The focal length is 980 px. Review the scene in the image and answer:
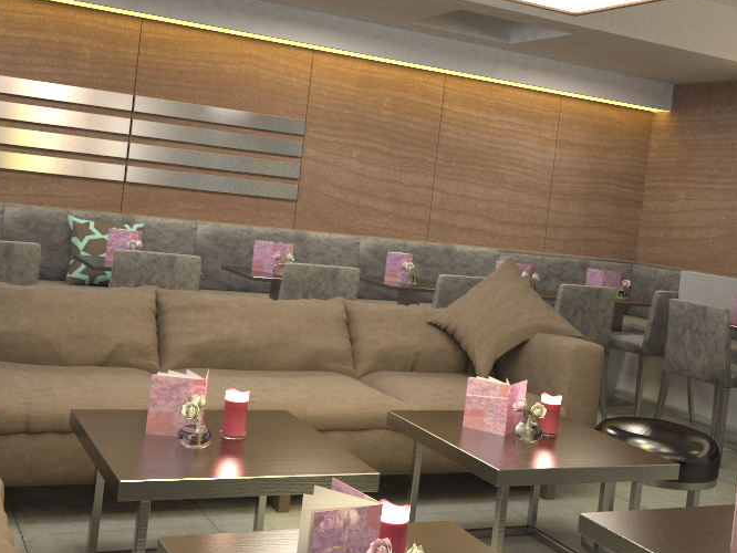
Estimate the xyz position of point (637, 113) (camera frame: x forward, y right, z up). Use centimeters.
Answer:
(721, 201, 122)

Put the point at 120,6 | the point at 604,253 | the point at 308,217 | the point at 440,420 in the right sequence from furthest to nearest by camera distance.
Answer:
1. the point at 604,253
2. the point at 308,217
3. the point at 120,6
4. the point at 440,420

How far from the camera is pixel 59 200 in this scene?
5.48 m

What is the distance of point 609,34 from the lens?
5.48 metres

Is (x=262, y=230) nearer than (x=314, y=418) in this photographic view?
No

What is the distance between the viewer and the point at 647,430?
3279 mm

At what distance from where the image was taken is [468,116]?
259 inches

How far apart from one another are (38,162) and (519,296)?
2858mm

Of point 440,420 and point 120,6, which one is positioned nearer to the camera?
point 440,420

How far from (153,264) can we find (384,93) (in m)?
2.54

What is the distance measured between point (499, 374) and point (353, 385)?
837mm

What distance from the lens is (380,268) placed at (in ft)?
20.4

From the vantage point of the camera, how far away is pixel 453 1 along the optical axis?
5063 millimetres

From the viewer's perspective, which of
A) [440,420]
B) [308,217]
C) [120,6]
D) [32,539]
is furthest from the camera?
[308,217]

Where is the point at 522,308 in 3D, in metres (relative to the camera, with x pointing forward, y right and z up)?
(4.09, 0.64, -0.13)

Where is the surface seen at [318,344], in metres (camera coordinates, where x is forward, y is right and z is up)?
(3.86, -0.20, -0.26)

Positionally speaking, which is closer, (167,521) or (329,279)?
(167,521)

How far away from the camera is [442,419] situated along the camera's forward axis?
10.6ft

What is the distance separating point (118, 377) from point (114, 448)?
940mm

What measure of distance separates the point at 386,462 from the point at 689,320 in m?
2.15

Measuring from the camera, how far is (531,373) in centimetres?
404

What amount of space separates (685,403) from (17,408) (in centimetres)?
446

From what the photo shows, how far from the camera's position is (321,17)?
582cm
